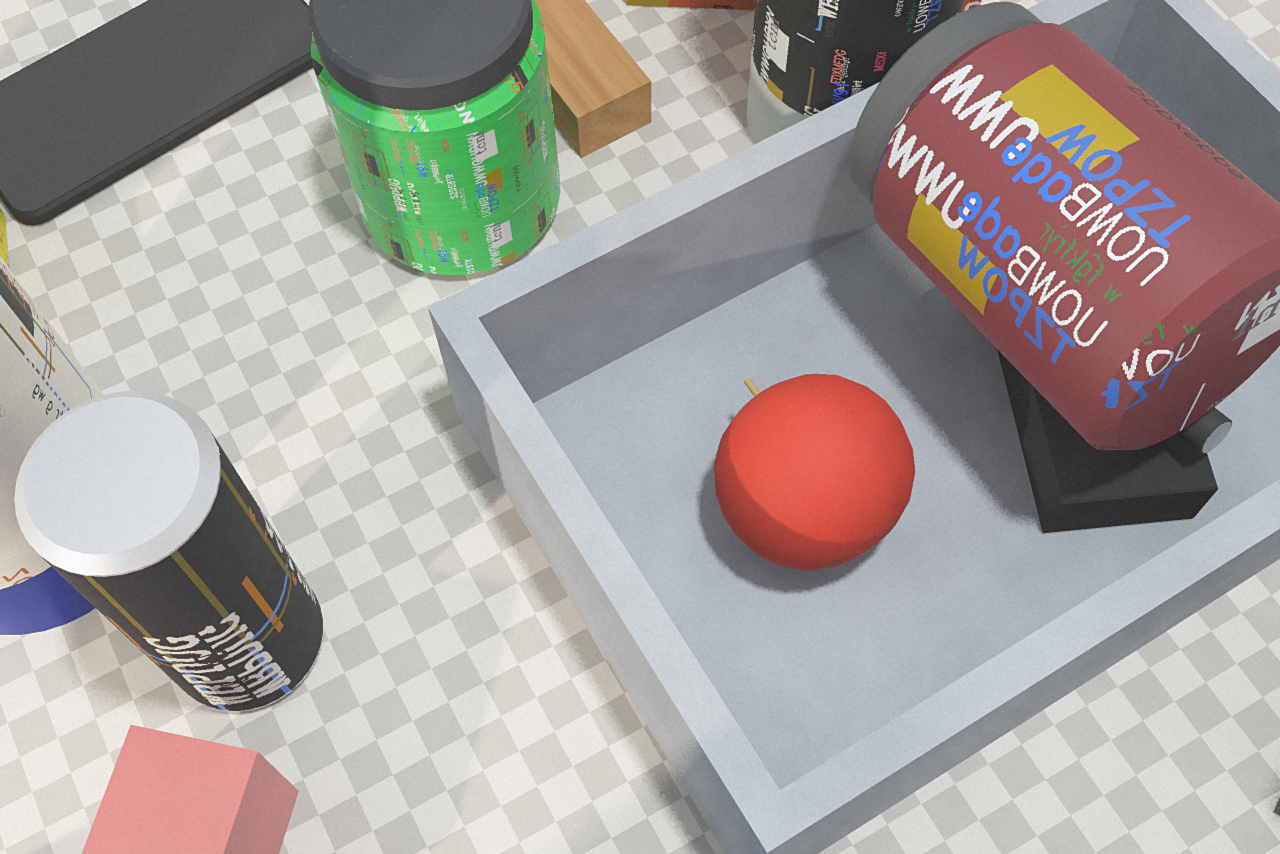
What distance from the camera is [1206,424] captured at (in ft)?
1.49

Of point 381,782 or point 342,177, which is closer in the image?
point 381,782

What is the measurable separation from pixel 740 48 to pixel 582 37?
2.85 inches

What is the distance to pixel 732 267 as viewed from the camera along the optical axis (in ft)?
1.69

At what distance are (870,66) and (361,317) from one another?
8.34 inches

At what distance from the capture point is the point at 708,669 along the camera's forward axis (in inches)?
18.52

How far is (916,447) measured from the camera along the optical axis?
19.96 inches

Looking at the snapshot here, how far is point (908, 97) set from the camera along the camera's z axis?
17.49 inches

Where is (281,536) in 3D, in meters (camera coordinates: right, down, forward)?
(-0.128, 0.039, 0.498)

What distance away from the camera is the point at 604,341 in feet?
1.67

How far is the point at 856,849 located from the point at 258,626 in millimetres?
200

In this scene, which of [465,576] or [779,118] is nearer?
[465,576]

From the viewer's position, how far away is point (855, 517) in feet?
1.44

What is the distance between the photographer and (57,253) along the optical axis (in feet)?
1.82

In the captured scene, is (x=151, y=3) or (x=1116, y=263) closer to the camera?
(x=1116, y=263)

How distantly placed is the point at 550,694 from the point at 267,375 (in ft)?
0.54

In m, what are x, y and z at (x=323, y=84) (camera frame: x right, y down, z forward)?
(-0.107, -0.116, 0.472)
